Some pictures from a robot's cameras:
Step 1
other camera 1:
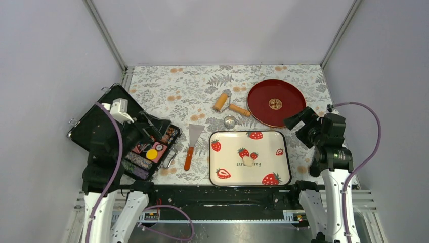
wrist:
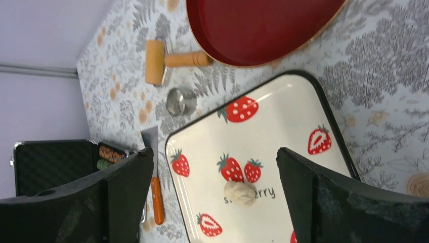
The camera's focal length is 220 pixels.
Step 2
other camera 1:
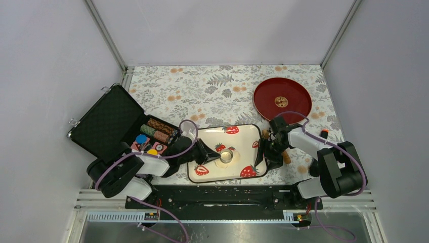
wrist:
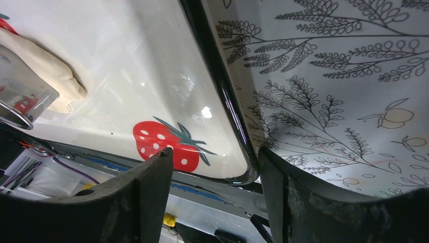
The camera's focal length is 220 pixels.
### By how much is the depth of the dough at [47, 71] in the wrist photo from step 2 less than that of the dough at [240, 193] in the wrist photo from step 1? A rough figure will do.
218 mm

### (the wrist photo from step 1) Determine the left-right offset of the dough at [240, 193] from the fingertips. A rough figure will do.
right by 39 mm

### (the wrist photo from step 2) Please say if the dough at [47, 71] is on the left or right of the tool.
left

